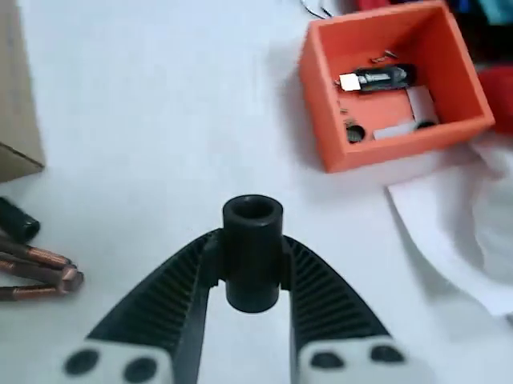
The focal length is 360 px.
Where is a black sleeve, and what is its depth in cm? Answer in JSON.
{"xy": [252, 268], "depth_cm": 12.3}
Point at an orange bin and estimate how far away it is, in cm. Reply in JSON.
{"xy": [401, 144], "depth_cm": 23.0}
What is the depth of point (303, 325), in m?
0.09
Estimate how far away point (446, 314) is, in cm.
25.0
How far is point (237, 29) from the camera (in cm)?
29.8
